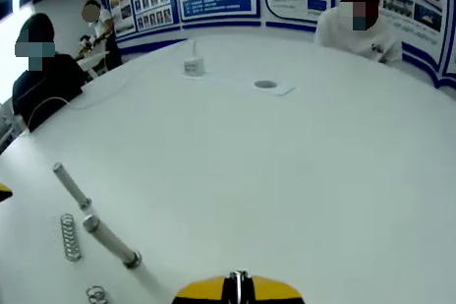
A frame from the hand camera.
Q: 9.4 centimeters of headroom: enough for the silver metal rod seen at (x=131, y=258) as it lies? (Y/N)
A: Y
